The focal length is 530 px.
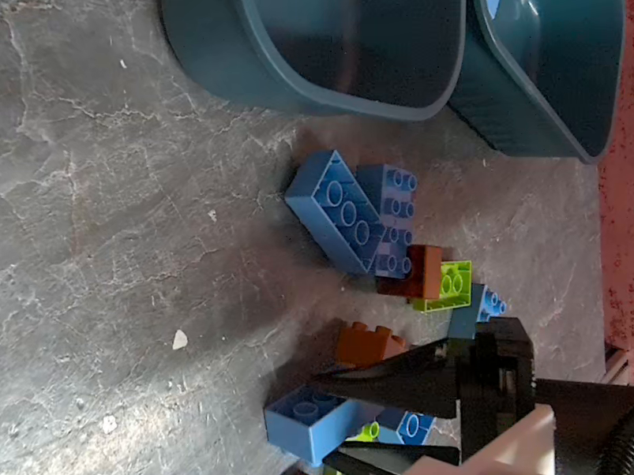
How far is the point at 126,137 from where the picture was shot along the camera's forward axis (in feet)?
0.725

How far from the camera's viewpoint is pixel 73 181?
0.202 m

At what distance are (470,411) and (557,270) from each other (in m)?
0.395

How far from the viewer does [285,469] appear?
1.011 ft

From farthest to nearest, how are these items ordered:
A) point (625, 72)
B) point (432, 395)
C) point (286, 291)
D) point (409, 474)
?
point (625, 72), point (286, 291), point (432, 395), point (409, 474)

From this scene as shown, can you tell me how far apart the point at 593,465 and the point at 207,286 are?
176 millimetres

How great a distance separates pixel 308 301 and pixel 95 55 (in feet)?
0.579

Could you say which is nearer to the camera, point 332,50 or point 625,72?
point 332,50

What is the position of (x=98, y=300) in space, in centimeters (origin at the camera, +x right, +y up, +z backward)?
(-9.3, -2.5, -21.2)

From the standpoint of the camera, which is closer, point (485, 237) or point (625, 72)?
point (485, 237)

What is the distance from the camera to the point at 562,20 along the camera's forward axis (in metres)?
0.525

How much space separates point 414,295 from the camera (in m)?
0.361

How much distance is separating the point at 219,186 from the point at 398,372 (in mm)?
126

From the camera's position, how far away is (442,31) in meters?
0.308

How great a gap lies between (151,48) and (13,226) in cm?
9.9

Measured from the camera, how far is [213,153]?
0.858ft

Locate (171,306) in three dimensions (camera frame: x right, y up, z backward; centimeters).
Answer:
(-6.9, -3.1, -24.3)

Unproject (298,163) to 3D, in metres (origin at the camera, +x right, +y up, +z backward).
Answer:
(-0.013, 0.039, -0.312)

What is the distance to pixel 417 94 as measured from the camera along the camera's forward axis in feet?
0.984

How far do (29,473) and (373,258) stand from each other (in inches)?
8.32

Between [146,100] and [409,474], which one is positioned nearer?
[409,474]

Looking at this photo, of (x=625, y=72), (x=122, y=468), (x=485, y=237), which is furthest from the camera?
(x=625, y=72)

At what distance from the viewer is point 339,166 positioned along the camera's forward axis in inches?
11.97
